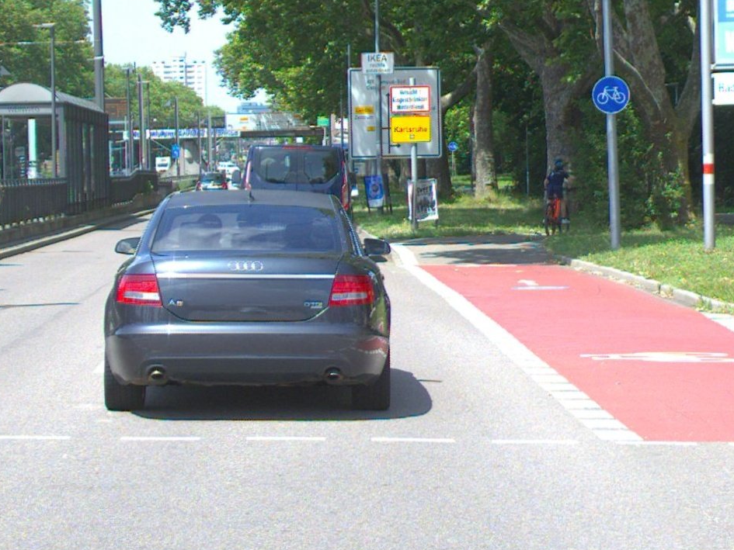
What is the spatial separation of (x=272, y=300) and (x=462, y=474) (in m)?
2.56

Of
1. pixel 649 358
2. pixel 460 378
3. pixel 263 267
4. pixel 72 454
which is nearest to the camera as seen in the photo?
pixel 72 454

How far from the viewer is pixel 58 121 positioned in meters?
65.6

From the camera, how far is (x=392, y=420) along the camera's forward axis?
16.4 m

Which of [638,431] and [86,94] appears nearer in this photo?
[638,431]

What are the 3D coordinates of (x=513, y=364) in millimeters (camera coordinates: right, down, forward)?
(1148, 709, 20968)

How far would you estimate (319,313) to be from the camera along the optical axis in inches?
630

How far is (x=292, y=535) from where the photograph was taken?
36.8 ft

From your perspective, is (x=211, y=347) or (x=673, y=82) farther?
(x=673, y=82)

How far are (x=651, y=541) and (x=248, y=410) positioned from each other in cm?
567

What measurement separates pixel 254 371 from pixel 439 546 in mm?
5076

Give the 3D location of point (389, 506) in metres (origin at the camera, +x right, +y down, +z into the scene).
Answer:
(0.10, 1.05, 12.23)

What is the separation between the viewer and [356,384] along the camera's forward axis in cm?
1628

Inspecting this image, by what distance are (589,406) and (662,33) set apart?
32372mm

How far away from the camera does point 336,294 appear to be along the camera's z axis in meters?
16.0

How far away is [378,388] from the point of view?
1650 cm

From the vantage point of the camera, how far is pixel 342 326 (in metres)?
16.0

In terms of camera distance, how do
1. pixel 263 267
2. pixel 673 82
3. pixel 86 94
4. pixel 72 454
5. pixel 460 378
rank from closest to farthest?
pixel 72 454
pixel 263 267
pixel 460 378
pixel 673 82
pixel 86 94

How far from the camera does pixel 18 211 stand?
4835 cm

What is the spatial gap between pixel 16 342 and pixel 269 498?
11111mm

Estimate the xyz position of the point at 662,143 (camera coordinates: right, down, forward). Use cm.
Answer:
(547, -242, 4906)

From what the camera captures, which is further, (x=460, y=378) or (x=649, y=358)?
(x=649, y=358)

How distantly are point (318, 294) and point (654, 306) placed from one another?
13451 mm
